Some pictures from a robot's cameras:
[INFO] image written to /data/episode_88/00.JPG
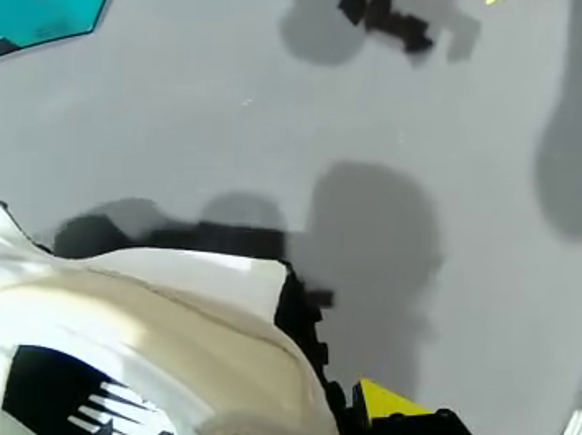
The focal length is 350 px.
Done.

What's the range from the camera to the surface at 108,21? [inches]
The surface at 108,21 sits about 11.6 in away.

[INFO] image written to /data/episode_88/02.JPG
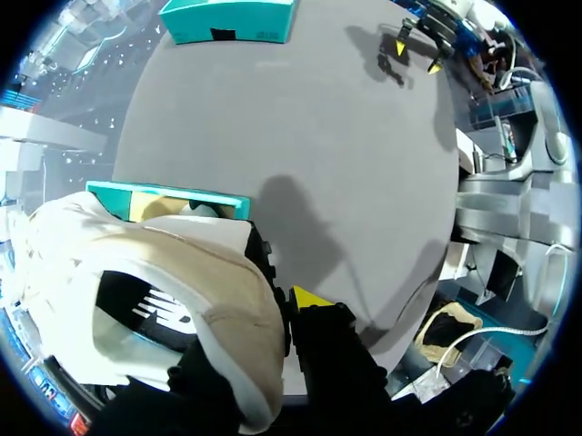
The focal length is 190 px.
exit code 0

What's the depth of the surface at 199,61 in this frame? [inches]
Approximately 12.4 in.

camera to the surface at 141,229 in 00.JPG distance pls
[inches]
Its depth is about 11.5 in.

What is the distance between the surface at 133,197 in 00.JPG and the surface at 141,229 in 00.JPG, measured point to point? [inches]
Approximately 1.2 in.

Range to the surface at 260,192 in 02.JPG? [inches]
The surface at 260,192 in 02.JPG sits about 14.6 in away.

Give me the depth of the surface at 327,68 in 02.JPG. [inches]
The camera is 13.8 in from the surface at 327,68 in 02.JPG.

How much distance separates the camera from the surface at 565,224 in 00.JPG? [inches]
Roughly 10.6 in.

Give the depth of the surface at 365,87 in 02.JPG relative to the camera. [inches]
Depth: 14.4 in.

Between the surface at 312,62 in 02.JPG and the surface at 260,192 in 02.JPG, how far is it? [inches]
Roughly 13.3 in in a straight line.

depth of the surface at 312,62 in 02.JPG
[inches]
I'd say 13.6 in.

